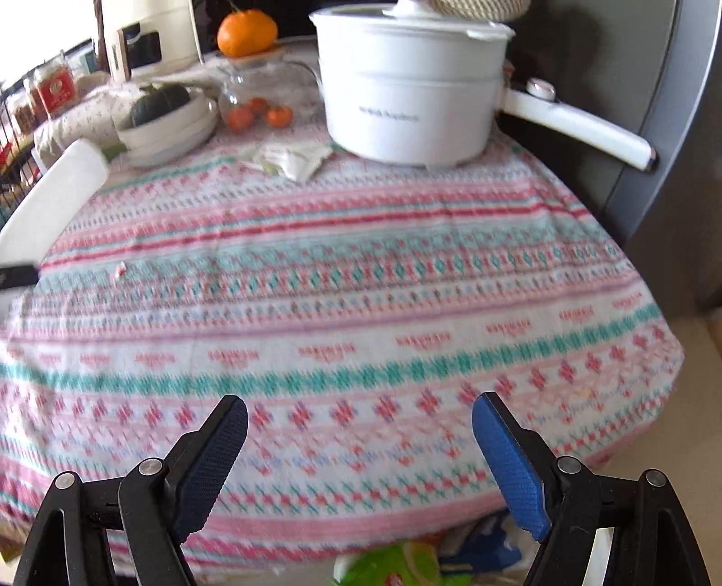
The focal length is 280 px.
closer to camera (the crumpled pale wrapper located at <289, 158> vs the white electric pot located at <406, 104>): the white electric pot
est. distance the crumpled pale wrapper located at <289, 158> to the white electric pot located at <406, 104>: 14 cm
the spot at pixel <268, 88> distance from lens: 37 cm
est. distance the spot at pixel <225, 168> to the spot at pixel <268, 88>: 16 cm
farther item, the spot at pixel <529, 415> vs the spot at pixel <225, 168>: the spot at pixel <225, 168>
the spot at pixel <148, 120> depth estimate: 33 cm
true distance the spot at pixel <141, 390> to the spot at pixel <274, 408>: 10 cm
